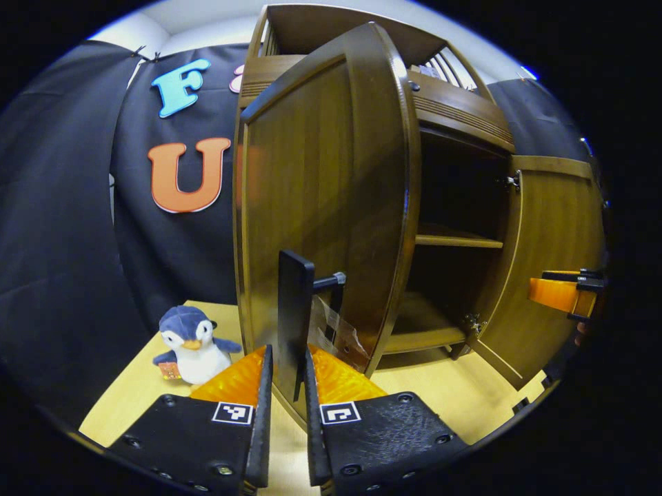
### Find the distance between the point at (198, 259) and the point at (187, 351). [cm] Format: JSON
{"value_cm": 43.1}

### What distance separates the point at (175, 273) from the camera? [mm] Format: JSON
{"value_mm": 621}

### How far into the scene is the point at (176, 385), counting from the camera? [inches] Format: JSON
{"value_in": 11.1}

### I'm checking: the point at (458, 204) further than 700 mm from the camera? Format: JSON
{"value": false}

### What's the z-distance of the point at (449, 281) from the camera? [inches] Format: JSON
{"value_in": 23.0}

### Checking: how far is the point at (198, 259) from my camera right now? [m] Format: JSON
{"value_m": 0.630}

